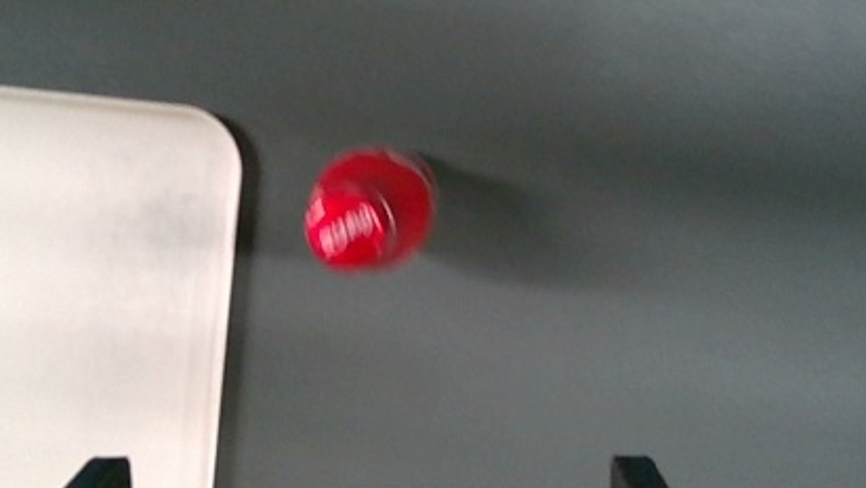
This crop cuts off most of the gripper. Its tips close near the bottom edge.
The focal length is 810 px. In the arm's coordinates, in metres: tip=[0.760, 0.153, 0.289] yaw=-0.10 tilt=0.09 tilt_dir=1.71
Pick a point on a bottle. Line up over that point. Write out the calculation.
Bottle: pixel (373, 198)
Where the gripper would land: (409, 267)
Offset right in the picture ≈ -0.010 m
Offset up in the picture ≈ 0.044 m
Picture right, in the arm's axes = (cos(yaw), sin(yaw)) = (cos(-0.10), sin(-0.10)) = (0.995, -0.100)
Picture up, in the arm's axes = (-sin(yaw), cos(yaw)) = (0.100, 0.995)
Move = offset right × picture right + offset up × picture up = -0.010 × (0.995, -0.100) + 0.044 × (0.100, 0.995) = (-0.006, 0.045) m
Goal = tip + move = (0.760, 0.153) + (-0.006, 0.045) = (0.754, 0.198) m
Length of the move = √((-0.006)² + 0.045²) = 0.045 m
Lined up already (within 0.02 m)? 0.045 ≥ 0.02, so no
